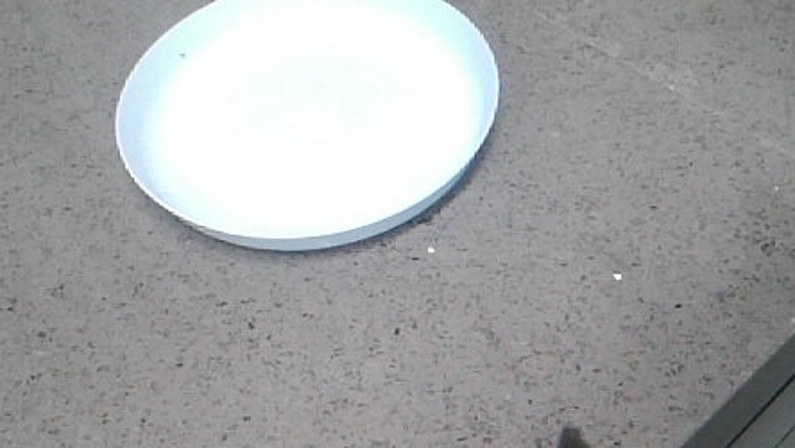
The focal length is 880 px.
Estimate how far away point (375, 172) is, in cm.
40.8
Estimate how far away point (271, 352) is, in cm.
36.0
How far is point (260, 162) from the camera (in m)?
0.419
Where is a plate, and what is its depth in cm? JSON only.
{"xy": [303, 113], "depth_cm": 43.6}
